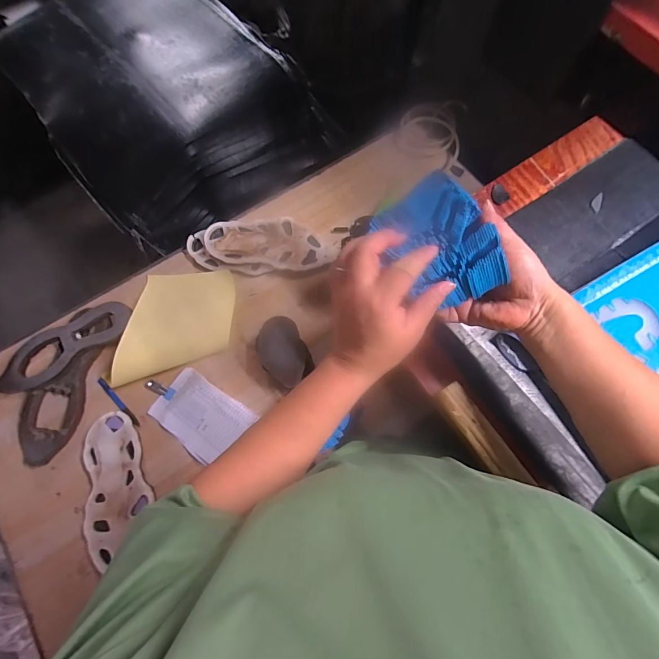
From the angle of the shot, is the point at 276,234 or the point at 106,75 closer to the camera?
the point at 276,234

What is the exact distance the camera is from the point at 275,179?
1.012m

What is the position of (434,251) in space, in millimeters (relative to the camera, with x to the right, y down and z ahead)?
(90, -66, 300)

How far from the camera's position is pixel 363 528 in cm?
22.3

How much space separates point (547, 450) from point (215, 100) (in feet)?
3.446

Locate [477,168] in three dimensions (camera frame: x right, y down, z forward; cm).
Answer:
(34.5, -37.6, 81.6)

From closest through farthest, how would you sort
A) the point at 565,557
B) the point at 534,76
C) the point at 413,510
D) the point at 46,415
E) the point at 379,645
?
the point at 379,645, the point at 565,557, the point at 413,510, the point at 534,76, the point at 46,415

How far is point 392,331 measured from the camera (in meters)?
0.293

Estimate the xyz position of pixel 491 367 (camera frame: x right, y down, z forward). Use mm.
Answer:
(209, 49, 450)

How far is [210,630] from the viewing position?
17.8 centimetres

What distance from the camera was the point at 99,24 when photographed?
1004 millimetres

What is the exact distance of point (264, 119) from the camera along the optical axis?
3.047ft

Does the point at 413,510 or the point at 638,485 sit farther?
the point at 638,485

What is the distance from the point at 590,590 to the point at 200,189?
0.983 m

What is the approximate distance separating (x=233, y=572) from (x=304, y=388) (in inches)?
5.94

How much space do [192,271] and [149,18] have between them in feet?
2.678

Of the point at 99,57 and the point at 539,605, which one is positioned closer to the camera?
the point at 539,605

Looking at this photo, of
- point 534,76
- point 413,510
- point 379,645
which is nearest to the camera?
point 379,645

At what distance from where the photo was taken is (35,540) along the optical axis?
640 millimetres

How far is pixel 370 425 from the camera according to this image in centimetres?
67.3

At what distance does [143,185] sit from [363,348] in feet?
2.849

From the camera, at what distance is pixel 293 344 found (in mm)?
675

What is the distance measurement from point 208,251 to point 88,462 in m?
0.470
